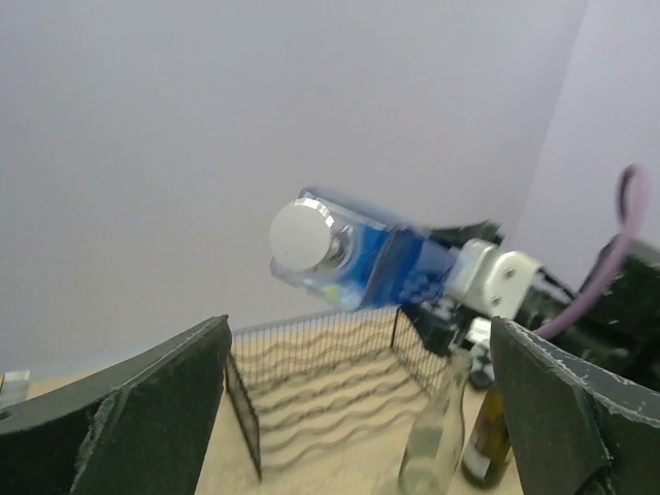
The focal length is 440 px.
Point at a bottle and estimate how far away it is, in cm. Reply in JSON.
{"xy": [435, 440], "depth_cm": 62.7}
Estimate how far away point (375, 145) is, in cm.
91.4
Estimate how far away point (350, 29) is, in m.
0.777
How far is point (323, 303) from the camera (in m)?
1.048
